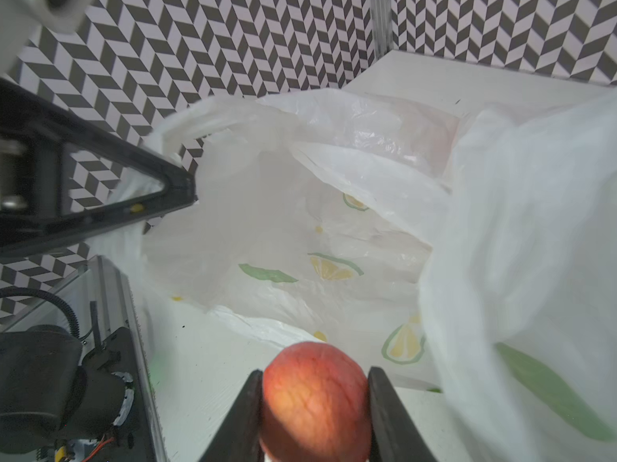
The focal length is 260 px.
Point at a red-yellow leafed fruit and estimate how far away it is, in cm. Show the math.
Location: (317, 421)
Opposite edges: (263, 401), (368, 401)
Span in the image = 368 - 263 = 105 px
Physical span: about 3.0 cm
Depth = focal length * physical span / span in the image = 260 * 3.0 / 105 = 7.4 cm
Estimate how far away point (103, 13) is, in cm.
35.4
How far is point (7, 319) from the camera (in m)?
0.470
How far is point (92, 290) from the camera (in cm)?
44.6
